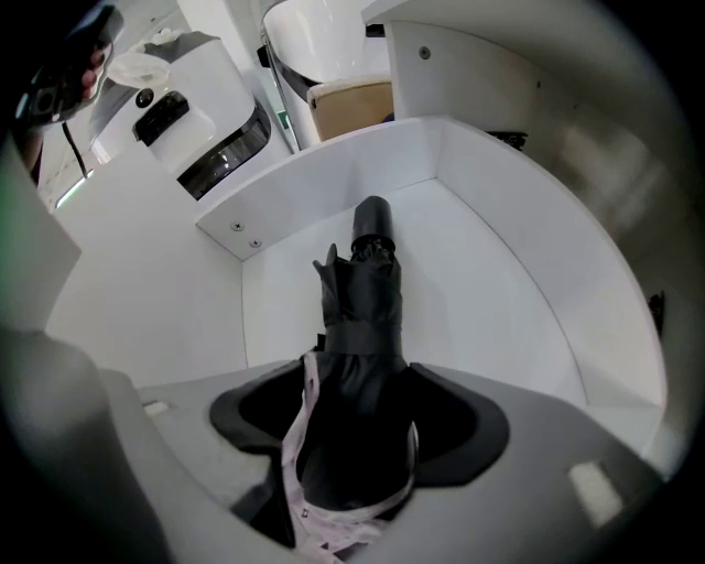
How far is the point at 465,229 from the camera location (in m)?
0.16

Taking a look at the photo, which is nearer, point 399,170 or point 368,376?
point 368,376

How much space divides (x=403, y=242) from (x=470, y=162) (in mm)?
112

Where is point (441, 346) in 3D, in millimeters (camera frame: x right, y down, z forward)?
(73, 55, 124)

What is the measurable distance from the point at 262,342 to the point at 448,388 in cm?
16.9

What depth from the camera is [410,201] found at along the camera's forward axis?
0.19 metres

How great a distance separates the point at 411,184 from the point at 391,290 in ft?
0.56

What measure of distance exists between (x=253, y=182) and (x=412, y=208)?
0.582 ft

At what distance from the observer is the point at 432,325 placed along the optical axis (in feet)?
0.43

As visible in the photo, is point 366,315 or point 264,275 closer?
point 366,315

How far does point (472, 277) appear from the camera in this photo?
5.58 inches

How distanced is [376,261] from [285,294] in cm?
10.9

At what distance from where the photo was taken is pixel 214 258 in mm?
158

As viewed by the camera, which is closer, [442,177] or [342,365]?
[342,365]

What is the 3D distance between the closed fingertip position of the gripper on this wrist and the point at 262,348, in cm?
10.2

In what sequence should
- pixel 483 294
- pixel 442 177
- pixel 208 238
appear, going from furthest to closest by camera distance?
1. pixel 442 177
2. pixel 208 238
3. pixel 483 294

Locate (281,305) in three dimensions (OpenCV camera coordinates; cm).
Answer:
(-7.7, 2.7, 16.8)

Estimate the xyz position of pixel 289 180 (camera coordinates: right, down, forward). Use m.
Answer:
(-0.067, -0.104, 0.151)

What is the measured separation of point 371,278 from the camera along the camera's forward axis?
107mm

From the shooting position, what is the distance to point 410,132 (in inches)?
5.67

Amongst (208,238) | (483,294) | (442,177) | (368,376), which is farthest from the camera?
(442,177)

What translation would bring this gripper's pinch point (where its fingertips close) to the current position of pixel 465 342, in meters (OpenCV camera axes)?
(0.101, -0.001, 0.014)

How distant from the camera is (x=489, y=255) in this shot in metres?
0.14

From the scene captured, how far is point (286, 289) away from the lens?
17.4cm

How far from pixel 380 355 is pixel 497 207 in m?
0.17

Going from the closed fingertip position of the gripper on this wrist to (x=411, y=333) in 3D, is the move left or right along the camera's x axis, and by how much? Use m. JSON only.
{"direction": "right", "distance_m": 0.056}

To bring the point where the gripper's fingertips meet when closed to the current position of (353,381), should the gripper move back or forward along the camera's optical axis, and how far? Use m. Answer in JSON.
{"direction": "back", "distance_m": 0.024}
